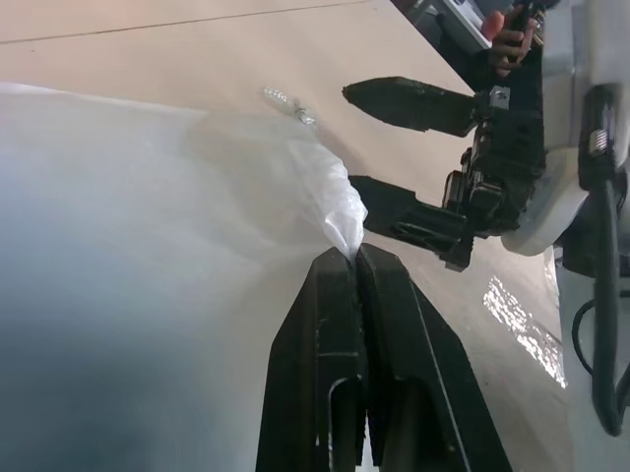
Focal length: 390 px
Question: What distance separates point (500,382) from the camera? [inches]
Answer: 9.6

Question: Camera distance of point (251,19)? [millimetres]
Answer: 308

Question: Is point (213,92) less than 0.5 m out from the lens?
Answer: Yes

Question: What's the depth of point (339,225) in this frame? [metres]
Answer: 0.096

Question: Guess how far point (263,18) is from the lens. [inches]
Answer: 12.6

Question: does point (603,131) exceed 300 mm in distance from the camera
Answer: No

